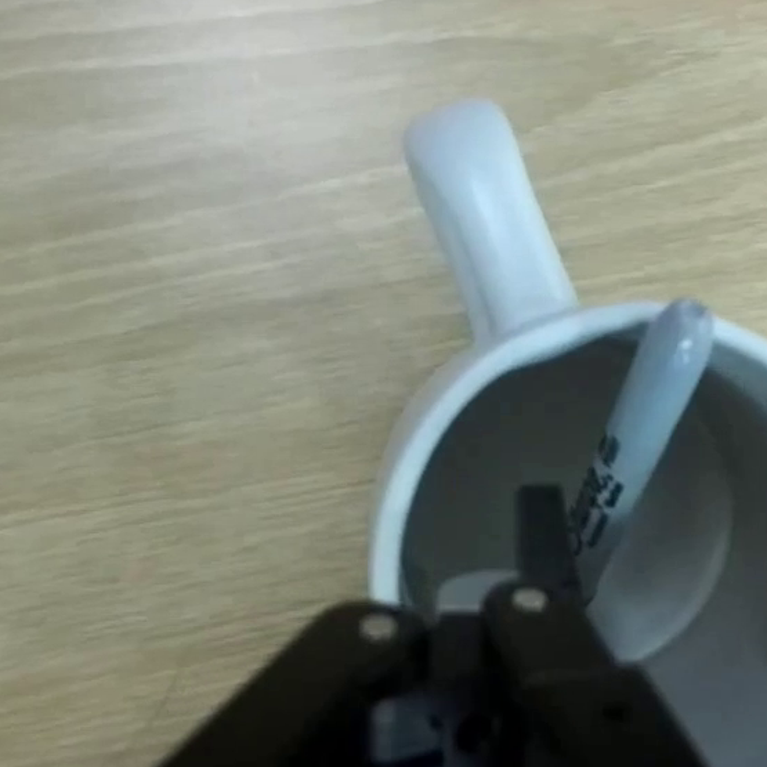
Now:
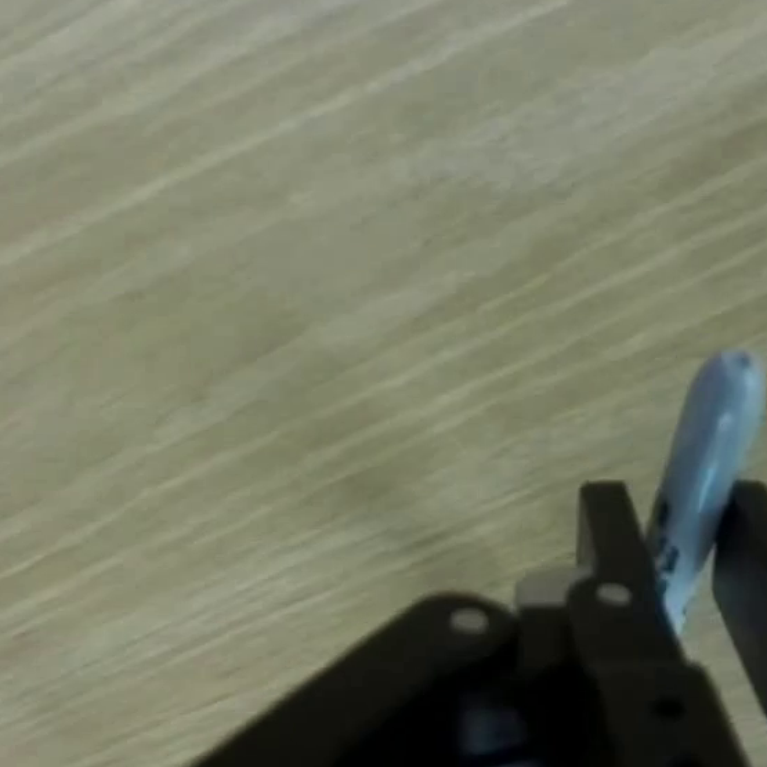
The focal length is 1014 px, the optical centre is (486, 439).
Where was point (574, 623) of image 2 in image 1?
on the gripper
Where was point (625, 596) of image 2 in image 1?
on the gripper
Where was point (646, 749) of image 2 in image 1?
on the gripper
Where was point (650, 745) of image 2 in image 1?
on the gripper
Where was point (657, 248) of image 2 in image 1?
[45, 271]
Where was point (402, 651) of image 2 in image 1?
on the gripper
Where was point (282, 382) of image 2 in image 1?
out of view
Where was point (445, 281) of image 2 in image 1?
out of view
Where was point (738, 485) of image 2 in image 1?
on the gripper
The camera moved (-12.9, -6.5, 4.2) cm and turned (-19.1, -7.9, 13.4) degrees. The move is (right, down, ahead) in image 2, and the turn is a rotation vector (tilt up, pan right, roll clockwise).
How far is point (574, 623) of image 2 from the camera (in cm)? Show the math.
In image 1: it moves with the camera, so can't triangulate
Depth ≈ 12.1 cm
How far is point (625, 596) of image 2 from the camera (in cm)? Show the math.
In image 1: it moves with the camera, so can't triangulate
Depth ≈ 12.7 cm
